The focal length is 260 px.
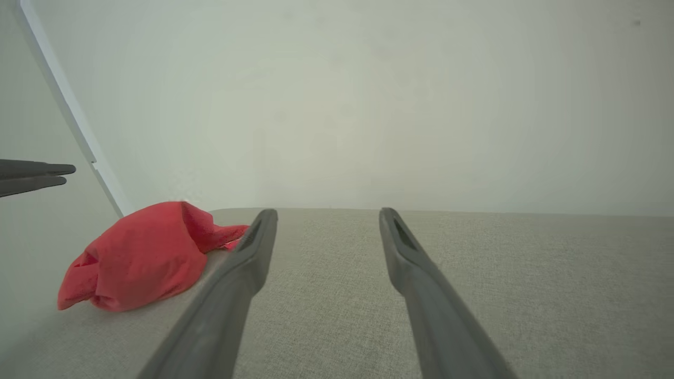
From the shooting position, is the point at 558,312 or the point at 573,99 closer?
the point at 558,312

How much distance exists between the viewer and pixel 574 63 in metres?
0.321

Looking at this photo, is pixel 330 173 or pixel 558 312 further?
pixel 330 173

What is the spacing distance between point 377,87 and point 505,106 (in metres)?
0.199

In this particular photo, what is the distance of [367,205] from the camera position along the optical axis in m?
0.541

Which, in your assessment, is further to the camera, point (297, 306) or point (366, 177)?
point (366, 177)

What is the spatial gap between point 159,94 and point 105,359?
0.665 metres

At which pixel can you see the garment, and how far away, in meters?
[137,257], 0.266 meters

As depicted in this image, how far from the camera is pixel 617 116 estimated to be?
32.0 cm

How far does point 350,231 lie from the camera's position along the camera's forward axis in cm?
34.2

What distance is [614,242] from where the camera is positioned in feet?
0.736

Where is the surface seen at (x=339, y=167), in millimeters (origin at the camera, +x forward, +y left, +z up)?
(534, -9, 44)

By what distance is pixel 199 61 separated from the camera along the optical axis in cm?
58.6

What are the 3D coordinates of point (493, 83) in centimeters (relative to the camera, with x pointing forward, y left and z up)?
(37.0, -22.9, 15.3)

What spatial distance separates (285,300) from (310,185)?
35.7 centimetres

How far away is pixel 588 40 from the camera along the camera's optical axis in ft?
1.007

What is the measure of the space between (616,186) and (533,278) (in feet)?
0.933

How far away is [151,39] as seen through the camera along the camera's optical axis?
24.32 inches
